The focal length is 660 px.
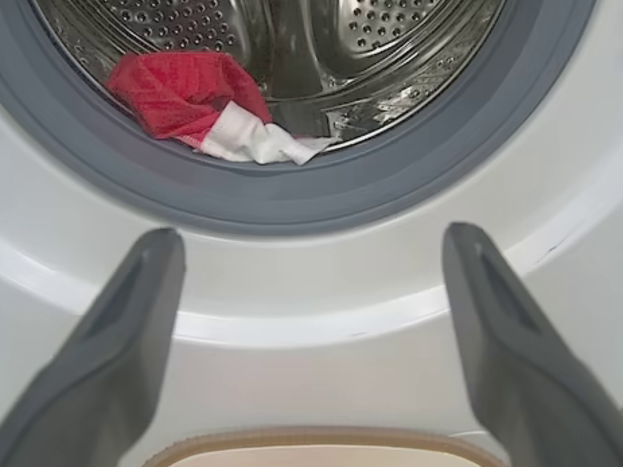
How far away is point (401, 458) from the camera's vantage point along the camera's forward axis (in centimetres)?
50.0

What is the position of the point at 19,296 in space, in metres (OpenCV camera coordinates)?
(-0.178, 0.039, 0.402)

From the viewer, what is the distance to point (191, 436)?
49.3 centimetres

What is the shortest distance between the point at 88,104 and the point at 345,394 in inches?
10.38

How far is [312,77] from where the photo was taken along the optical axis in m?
0.704

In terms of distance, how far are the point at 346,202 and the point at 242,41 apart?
13.70 inches

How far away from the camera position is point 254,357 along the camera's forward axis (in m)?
0.445

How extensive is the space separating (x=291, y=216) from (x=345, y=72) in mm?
344

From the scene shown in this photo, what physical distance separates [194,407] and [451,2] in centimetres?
46.8

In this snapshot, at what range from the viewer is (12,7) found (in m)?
0.334

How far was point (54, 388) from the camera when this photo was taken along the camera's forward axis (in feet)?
0.254

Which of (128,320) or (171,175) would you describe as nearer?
(128,320)

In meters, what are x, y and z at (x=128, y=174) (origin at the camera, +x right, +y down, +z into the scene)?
(-0.106, -0.034, 0.381)

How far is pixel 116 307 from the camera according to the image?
9.0 centimetres

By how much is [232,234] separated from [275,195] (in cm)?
3.6

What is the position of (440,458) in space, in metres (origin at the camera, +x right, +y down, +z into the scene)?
(0.096, 0.167, 0.498)

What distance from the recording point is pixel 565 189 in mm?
395

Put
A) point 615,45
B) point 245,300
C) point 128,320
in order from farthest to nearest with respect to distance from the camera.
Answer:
point 245,300 → point 615,45 → point 128,320

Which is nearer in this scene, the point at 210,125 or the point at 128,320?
the point at 128,320

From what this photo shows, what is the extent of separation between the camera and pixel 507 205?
40.2 centimetres

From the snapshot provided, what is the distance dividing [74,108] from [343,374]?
0.250 metres

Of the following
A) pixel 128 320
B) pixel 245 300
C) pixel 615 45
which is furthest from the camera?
pixel 245 300
